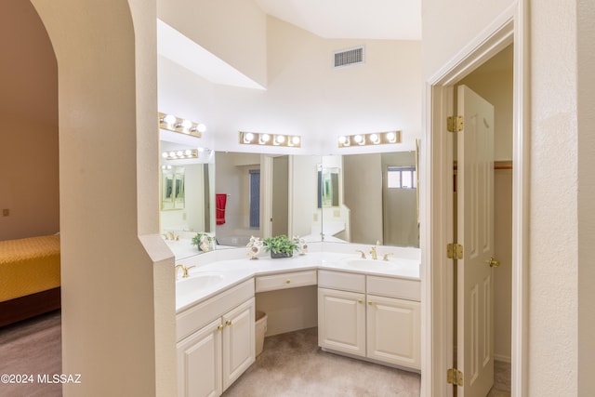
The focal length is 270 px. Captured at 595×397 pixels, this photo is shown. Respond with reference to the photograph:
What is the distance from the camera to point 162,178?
2025mm

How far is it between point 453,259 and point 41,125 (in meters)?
4.51

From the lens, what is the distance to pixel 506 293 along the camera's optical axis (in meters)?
2.31

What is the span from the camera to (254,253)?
8.55 feet

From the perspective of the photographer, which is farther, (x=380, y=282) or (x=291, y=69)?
(x=291, y=69)

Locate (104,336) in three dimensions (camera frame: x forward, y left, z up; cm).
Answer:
(112, 81, -58)

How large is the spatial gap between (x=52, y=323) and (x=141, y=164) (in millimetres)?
2182

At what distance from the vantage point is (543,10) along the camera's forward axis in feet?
2.39

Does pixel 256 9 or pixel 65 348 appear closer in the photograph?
pixel 65 348

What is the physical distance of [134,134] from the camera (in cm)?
98

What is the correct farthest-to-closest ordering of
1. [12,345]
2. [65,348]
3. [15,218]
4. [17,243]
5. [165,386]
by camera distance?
[15,218]
[17,243]
[12,345]
[65,348]
[165,386]

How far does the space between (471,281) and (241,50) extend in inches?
96.4

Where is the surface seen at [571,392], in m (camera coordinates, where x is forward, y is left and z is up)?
(0.63, -0.65, -0.46)

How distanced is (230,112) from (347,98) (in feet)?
3.91

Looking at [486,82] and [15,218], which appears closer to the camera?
[486,82]

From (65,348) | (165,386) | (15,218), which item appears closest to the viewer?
(165,386)

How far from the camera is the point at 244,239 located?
2.71 m

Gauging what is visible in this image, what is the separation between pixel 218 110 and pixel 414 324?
2.50 metres

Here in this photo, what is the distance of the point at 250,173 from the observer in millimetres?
2734

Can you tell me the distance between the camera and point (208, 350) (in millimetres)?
1706

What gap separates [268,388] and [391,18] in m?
3.13

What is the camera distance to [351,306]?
7.49ft

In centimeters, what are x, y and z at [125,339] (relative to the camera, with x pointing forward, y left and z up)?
(104, 67, -55)
